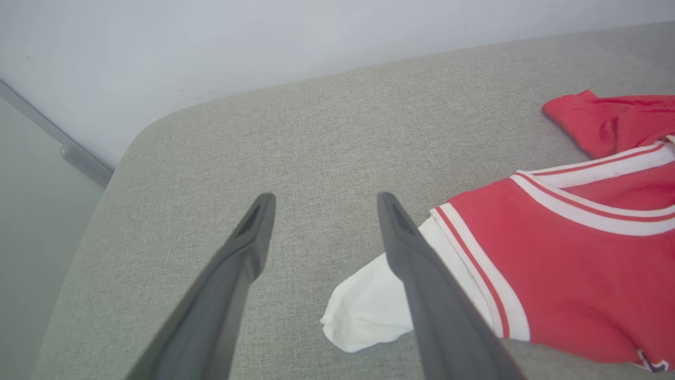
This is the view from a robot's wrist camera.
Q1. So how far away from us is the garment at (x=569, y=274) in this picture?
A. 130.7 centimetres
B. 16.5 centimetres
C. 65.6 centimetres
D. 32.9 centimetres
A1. B. 16.5 centimetres

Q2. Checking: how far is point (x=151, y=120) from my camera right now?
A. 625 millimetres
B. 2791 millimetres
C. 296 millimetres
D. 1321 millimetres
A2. A. 625 millimetres

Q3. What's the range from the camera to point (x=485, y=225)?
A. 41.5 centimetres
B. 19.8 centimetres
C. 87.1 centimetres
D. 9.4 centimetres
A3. B. 19.8 centimetres

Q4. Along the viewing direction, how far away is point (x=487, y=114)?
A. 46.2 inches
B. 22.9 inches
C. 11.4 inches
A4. C. 11.4 inches

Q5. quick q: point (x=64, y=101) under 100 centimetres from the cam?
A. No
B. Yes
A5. B. Yes

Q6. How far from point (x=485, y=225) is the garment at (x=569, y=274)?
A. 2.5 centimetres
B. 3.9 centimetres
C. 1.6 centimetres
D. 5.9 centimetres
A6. D. 5.9 centimetres

